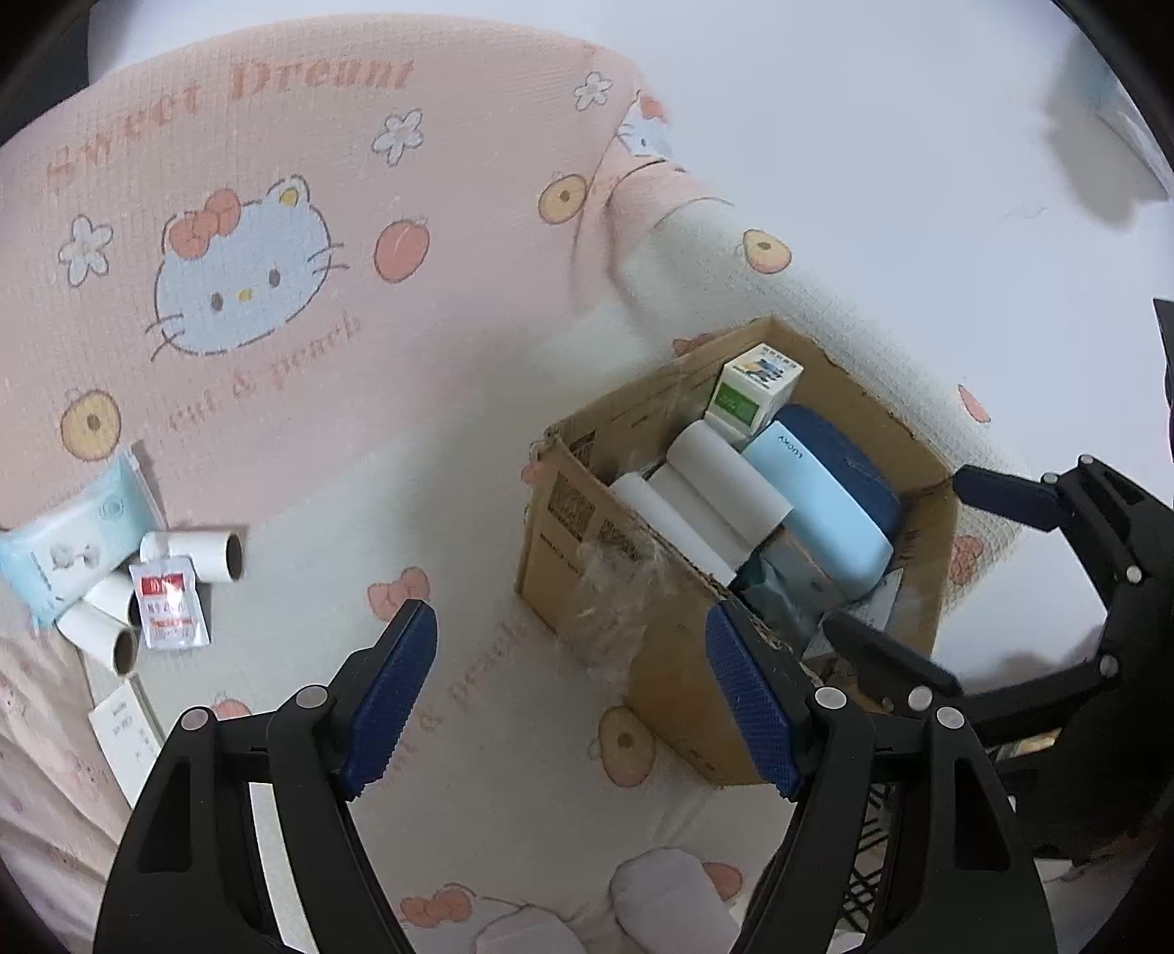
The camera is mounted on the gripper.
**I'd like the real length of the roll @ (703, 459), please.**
3.9 in

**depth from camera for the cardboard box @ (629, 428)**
11.1 in

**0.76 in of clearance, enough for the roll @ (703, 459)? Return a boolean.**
false

